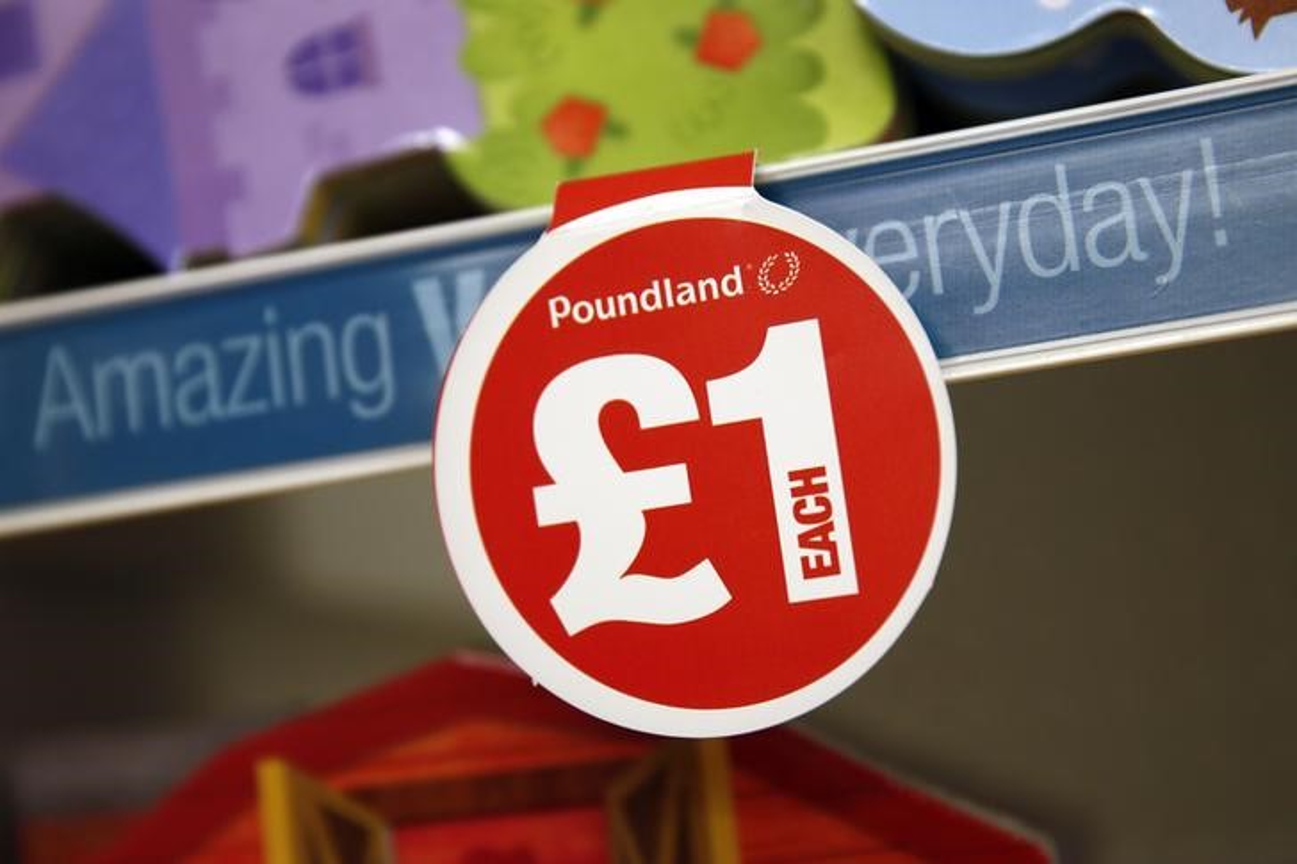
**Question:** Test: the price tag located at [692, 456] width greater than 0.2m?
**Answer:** Nope.

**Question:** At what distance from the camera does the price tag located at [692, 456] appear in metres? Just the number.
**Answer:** 0.388

